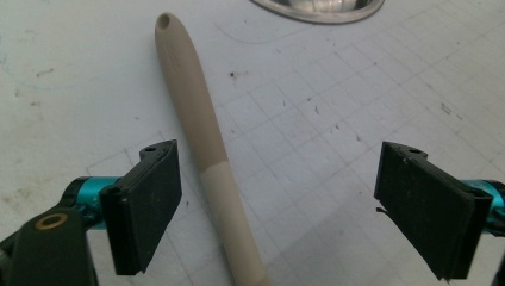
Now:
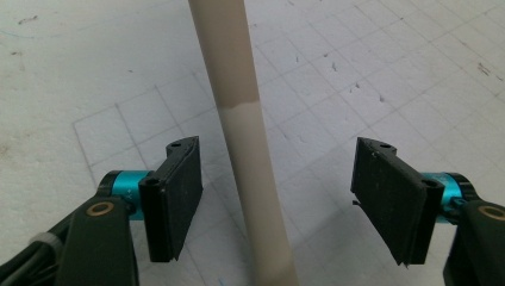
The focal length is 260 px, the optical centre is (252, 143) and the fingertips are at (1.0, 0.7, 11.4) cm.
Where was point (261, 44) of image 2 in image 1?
[252, 90]
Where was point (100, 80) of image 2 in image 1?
[110, 127]
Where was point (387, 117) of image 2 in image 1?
[363, 155]
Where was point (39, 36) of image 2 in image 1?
[55, 87]
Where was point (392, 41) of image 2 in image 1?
[367, 84]
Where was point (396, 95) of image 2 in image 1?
[370, 135]
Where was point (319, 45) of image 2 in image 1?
[304, 90]
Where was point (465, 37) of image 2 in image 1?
[429, 80]
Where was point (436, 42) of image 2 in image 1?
[405, 84]
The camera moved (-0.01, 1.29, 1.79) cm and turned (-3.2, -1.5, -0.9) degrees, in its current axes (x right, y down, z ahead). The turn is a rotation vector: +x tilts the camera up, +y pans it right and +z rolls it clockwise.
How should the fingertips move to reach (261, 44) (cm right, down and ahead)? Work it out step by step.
Same point in image 1: (252, 90)
Lens distortion: small
With the camera's turn undone = (252, 90) rotated by (3.2, 1.5, 0.9) degrees = (260, 75)
Shift in y = 75 - 44 = 31 px
Pixels from centre = 75 - 143 = -68 px
Depth = (focal length * move down - pixels from centre * move ahead) / shift = (260 * 1.29 - (-68) * 1.79) / 31 = (335.4 - (-121.72)) / 31 = 457.12 / 31 = 14.7 cm
Right of the camera = (x - centre x) * depth / focal length = (261 - 252) * 14.7 / 260 = 0.5 cm
Down from the camera = (y - centre y) * depth / focal length = (44 - 143) * 14.7 / 260 = -5.6 cm
Offset = (right, down, depth) - fingertips = (0.5, -5.6, 14.7) - (1.0, 0.7, 11.4) = (-0.5, -6.3, 3.3) cm
Between the fingers? no
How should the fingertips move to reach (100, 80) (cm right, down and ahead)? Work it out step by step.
Same point in image 1: (110, 127)
Lens distortion: small
With the camera's turn undone = (110, 127) rotated by (3.2, 1.5, 0.9) degrees = (118, 111)
Shift in y = 111 - 80 = 31 px
Pixels from centre = 111 - 143 = -32 px
Depth = (focal length * move down - pixels from centre * move ahead) / shift = (260 * 1.29 - (-32) * 1.79) / 31 = (335.4 - (-57.28)) / 31 = 392.68 / 31 = 12.7 cm
Right of the camera = (x - centre x) * depth / focal length = (100 - 252) * 12.7 / 260 = -7.4 cm
Down from the camera = (y - centre y) * depth / focal length = (80 - 143) * 12.7 / 260 = -3.1 cm
Offset = (right, down, depth) - fingertips = (-7.4, -3.1, 12.7) - (1.0, 0.7, 11.4) = (-8.4, -3.8, 1.3) cm
Between the fingers? no
